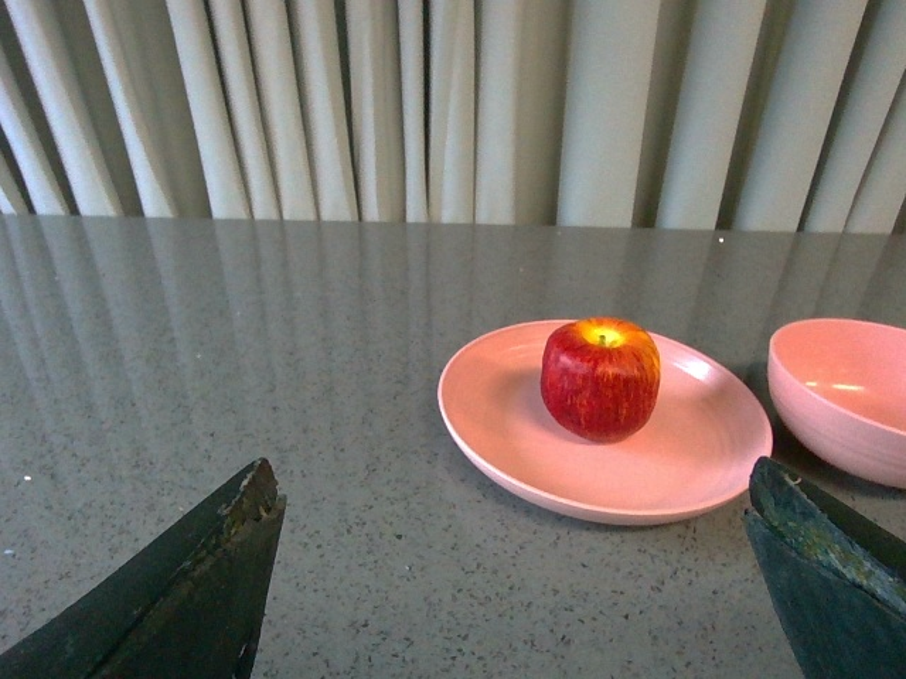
how far away is the apple from the camera in this shot
About 30.4 centimetres from the camera.
How far is the bowl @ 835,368 laterally from where the fingertips are?
I'd say 25.0 centimetres to the right.
Can you confirm the apple lies to the right of the end effector?
yep
From the wrist camera, does the plate @ 687,463 show up left or right of the gripper?
Right, no doubt.
how much further forward from fingertips to the bowl
About 24.1 centimetres, forward only.
